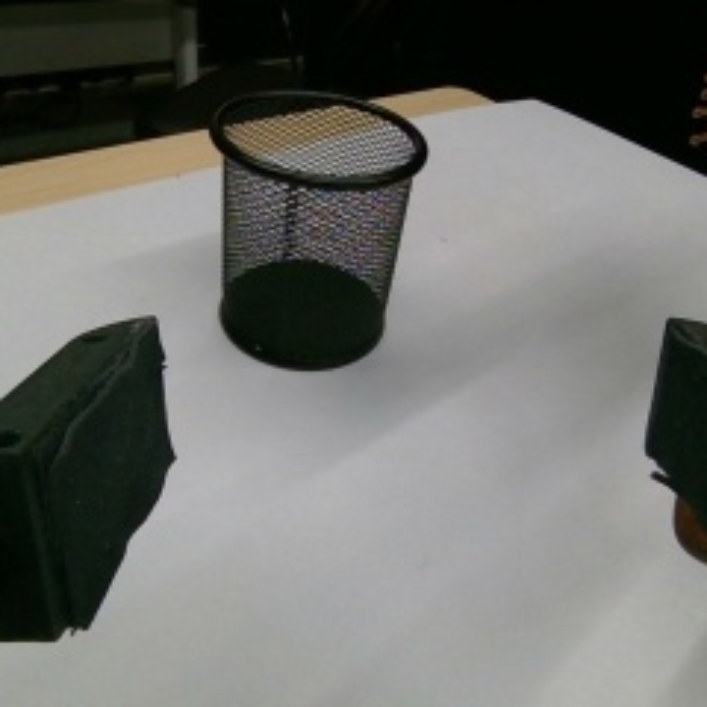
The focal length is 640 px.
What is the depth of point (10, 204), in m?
0.397
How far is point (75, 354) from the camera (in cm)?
8.7
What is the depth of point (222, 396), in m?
0.281
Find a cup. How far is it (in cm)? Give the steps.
Pixel: (322, 154)
Edge pixels: (318, 92), (318, 369)
Apparent span = 369 - 92 = 277 px
Physical span ≈ 12.9 cm
Depth = focal length × physical span / apparent span = 640 × 12.9 / 277 = 29.8 cm
